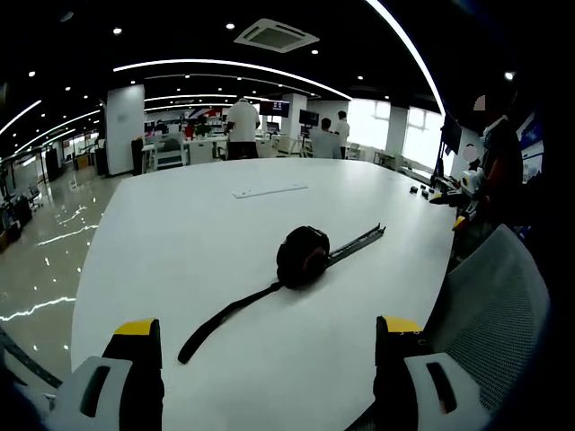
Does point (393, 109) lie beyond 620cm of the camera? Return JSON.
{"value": false}
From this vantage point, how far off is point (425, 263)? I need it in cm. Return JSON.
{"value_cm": 35.2}
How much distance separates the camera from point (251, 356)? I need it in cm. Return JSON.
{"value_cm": 18.3}
